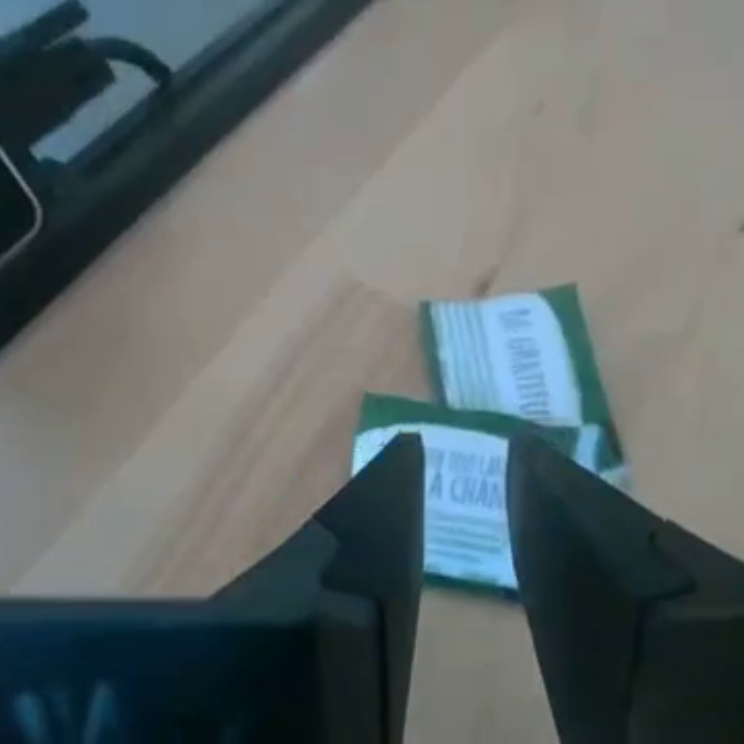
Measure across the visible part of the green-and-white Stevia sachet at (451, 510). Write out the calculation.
Physical size ≈ 3.7 cm
Edge pixels: (438, 579), (472, 411)
Apparent size = sqrt((472 - 438)^2 + (579 - 411)^2) = 171 px
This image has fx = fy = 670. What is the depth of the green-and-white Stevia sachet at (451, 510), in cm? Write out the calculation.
Distance = focal length * physical size / apparent size = 670 * 3.7 / 171 = 14.5 cm
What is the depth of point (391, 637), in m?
0.073
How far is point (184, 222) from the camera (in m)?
0.185
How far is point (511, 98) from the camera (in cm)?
21.0
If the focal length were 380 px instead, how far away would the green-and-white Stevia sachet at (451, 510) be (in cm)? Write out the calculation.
Distance = focal length * physical size / apparent size = 380 * 3.7 / 171 = 8.2 cm
